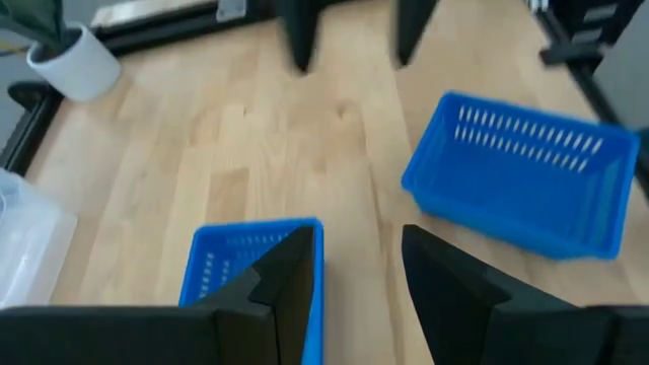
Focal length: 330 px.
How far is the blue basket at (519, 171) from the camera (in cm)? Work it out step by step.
True size ≈ 11.5 cm
Edge pixels: (504, 239), (534, 110)
Size in the image = sqrt((534 - 504)^2 + (239 - 110)^2) = 132 px
Depth = focal length * true size / size in the image = 330 * 11.5 / 132 = 28.8 cm
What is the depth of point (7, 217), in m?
0.32
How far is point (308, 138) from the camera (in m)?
0.39
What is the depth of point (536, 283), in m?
0.26
